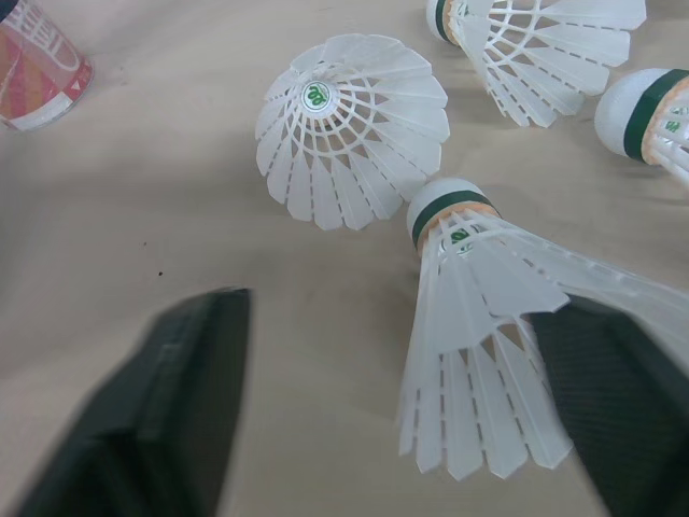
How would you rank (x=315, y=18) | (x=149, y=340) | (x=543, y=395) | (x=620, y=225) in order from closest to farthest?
(x=149, y=340), (x=543, y=395), (x=620, y=225), (x=315, y=18)

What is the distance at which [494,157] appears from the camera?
16.3cm

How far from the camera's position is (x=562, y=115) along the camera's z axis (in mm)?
162

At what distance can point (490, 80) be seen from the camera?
167mm

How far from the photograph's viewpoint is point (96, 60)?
11.29 inches

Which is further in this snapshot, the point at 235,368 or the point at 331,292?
the point at 331,292

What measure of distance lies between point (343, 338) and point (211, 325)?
2.58 inches

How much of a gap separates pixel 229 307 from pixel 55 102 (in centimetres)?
25.7

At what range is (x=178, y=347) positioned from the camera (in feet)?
0.21

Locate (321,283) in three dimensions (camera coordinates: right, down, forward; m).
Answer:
(-0.009, 0.009, 0.149)

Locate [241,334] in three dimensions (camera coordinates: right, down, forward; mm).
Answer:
(-22, 16, 88)

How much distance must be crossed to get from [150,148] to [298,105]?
10.8 centimetres

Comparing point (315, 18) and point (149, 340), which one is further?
point (315, 18)

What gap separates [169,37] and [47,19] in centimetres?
6.7

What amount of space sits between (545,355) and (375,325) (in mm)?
56

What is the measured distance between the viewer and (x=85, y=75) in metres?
0.27

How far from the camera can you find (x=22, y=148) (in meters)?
0.26

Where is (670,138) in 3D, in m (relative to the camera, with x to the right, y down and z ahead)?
(0.096, -0.036, 0.124)

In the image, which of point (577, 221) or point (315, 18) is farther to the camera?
point (315, 18)

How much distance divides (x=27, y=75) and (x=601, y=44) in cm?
29.4

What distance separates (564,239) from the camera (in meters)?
0.14

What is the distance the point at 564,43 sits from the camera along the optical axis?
16.3 centimetres

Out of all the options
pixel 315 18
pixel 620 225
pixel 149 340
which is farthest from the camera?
pixel 315 18
